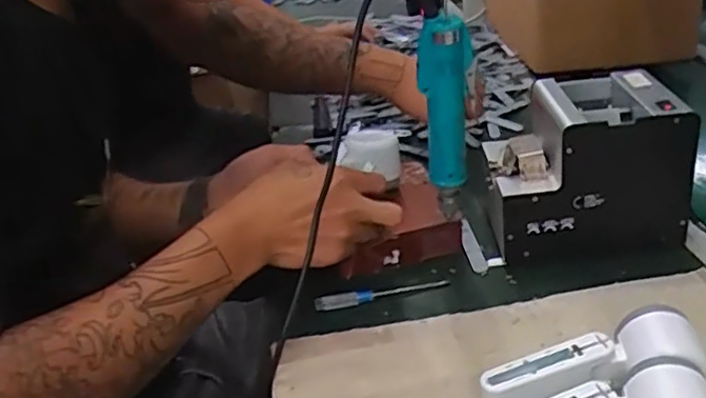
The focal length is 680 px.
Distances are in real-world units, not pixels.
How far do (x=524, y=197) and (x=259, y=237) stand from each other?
245 millimetres

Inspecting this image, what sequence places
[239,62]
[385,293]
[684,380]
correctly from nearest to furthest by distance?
1. [684,380]
2. [385,293]
3. [239,62]

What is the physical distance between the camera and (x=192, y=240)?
0.535 m

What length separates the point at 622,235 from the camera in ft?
2.107

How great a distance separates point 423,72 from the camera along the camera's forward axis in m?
0.575

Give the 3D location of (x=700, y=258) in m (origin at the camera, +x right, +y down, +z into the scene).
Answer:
(0.331, 0.057, 0.628)

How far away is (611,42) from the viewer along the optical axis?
1.093 meters

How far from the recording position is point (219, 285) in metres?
0.532

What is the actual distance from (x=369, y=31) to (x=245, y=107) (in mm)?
298

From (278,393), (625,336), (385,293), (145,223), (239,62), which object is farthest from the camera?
(239,62)

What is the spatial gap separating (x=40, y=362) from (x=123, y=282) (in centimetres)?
7.5

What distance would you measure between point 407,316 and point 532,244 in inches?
5.58

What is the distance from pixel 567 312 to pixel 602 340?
10.2 cm

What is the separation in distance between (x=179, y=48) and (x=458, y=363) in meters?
0.505

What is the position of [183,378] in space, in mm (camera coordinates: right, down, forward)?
(-171, 183, 726)

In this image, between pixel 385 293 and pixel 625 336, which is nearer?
pixel 625 336

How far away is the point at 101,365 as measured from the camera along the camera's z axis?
472mm

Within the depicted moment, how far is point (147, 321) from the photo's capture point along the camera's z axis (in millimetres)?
497

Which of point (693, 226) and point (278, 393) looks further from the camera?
point (693, 226)

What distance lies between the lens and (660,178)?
61.6cm

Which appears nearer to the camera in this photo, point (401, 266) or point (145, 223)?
point (401, 266)

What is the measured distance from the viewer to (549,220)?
0.634 m

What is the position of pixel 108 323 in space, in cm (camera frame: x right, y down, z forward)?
(-16.3, 8.3, 48.1)
